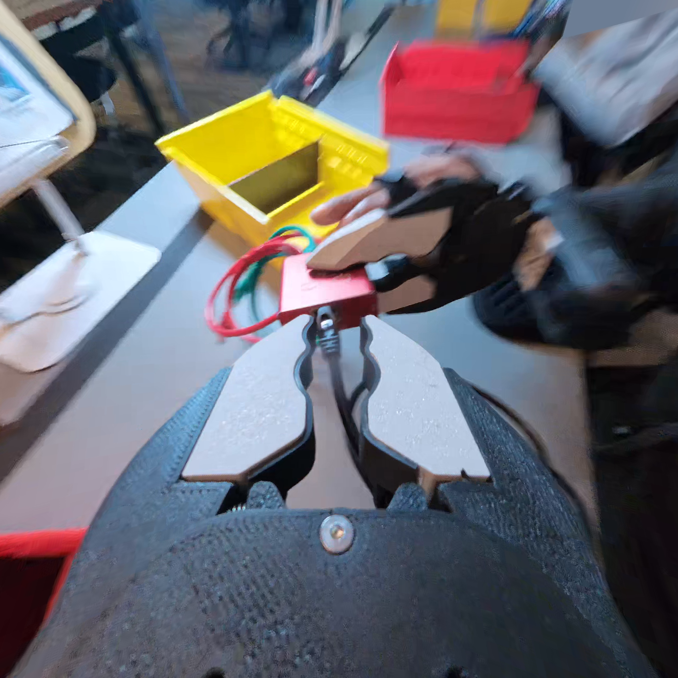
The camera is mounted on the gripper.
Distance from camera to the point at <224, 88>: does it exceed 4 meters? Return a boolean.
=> false
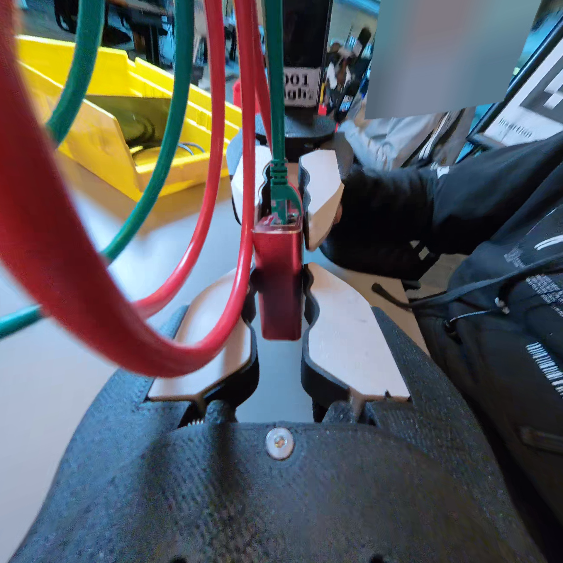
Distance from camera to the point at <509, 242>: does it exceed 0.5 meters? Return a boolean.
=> false
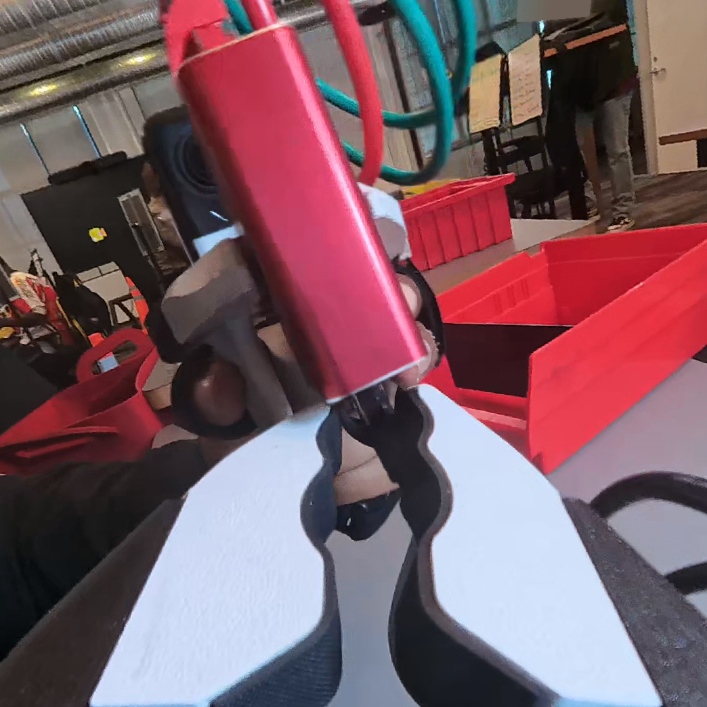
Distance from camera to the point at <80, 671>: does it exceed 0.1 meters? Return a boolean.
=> false
